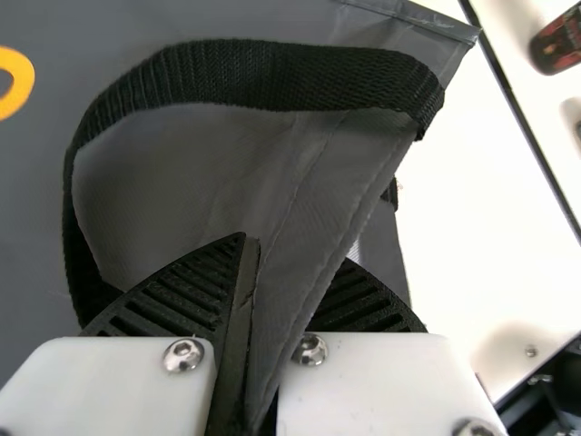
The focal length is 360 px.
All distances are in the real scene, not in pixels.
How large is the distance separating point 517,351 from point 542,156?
9.56 inches

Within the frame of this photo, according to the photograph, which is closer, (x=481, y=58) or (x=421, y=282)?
(x=421, y=282)

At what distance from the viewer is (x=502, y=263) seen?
40.5 centimetres

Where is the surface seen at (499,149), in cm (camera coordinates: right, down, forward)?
(25.7, -7.7, 43.1)

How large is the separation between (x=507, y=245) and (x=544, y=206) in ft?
0.27

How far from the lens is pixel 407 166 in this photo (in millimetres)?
390

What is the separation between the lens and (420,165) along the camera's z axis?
0.40 meters

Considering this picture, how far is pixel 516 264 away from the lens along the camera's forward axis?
0.41 metres

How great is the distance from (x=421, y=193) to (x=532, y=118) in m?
0.21

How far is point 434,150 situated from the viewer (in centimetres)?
40.4

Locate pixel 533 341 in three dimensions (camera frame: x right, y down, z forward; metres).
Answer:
(0.277, 0.147, 0.400)

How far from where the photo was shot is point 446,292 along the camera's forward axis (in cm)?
37.9

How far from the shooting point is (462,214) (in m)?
0.40

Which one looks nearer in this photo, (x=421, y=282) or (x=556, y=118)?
(x=421, y=282)

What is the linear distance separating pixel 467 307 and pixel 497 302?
0.133 feet

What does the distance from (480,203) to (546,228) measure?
0.10 m

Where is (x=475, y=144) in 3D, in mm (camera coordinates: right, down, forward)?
(221, -81, 421)

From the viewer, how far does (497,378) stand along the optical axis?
379 mm

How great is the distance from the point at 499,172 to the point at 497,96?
100 millimetres

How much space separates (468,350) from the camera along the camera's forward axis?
1.233 feet
